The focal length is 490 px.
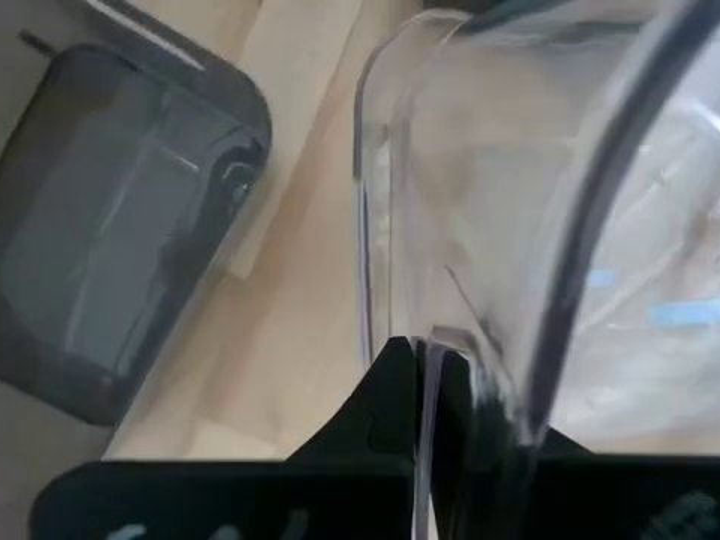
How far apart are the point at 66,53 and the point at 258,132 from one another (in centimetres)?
9.9

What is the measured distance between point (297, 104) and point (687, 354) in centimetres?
25.7

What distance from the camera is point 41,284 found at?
248mm

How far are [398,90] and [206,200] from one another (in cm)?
11.5

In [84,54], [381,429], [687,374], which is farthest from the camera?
[687,374]

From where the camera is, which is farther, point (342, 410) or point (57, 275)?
point (57, 275)

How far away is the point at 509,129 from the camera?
0.258 metres

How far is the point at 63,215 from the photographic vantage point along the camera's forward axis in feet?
0.806

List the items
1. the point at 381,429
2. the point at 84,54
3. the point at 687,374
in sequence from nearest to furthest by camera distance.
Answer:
1. the point at 381,429
2. the point at 84,54
3. the point at 687,374

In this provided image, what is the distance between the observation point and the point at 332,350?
263mm

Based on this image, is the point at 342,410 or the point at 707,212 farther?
the point at 707,212

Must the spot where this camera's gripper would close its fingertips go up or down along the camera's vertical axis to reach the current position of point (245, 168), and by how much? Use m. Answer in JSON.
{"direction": "up", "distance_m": 0.071}

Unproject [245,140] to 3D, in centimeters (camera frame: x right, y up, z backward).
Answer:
(-5.9, 6.6, -25.0)

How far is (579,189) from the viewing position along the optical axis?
0.853ft

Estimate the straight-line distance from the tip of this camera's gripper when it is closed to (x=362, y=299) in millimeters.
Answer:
154

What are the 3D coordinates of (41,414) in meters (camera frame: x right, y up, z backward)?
(-0.166, -0.075, -0.254)

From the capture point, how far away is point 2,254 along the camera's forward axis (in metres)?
0.245

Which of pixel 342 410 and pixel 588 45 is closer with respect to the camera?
pixel 342 410

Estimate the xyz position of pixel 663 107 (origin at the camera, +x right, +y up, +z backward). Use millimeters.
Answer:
(165, 88, -258)

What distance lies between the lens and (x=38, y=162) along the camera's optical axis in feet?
0.796

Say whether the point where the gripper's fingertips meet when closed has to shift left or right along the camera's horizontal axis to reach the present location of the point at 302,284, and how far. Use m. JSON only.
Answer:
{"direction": "left", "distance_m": 0.044}

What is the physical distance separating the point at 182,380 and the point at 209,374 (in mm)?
14

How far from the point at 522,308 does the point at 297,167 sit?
0.469 ft

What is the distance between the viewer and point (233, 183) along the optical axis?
0.824 feet

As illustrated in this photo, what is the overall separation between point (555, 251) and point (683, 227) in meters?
0.072

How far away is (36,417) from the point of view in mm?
254

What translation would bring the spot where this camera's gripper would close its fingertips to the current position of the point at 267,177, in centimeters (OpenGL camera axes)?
(-6.1, 6.7, -14.5)
